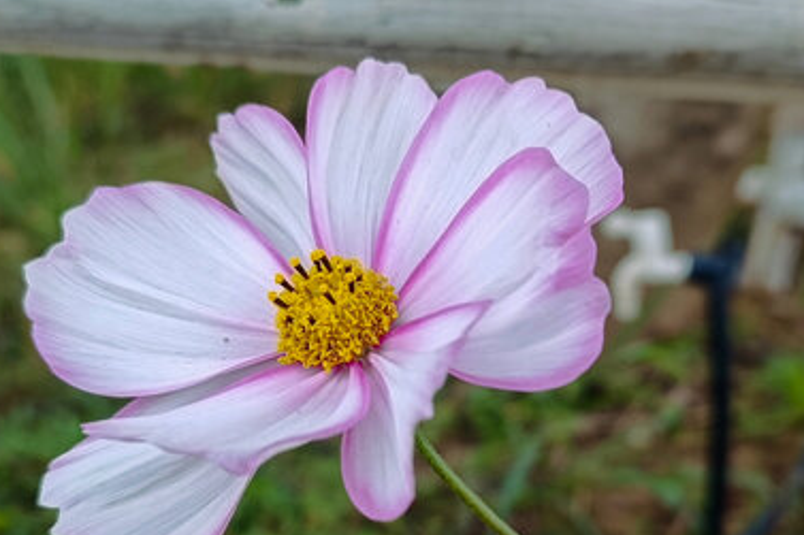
The real width of the yellow flower center near (331, 312) is roughly 1.4 centimetres.
From the yellow flower center near (331, 312) to the flower near (316, 299) it is 0.4 centimetres.
Looking at the pink petal near (244, 414) and the flower near (316, 299), the one that is larger in reality is the flower.
The z-distance from the camera to the pink petal near (244, 414) is 16.6 centimetres.
In this image, the depth of the flower near (316, 299) is roughly 17.0 centimetres.
The camera sees the yellow flower center near (331, 312) at a depth of 16.7 centimetres.
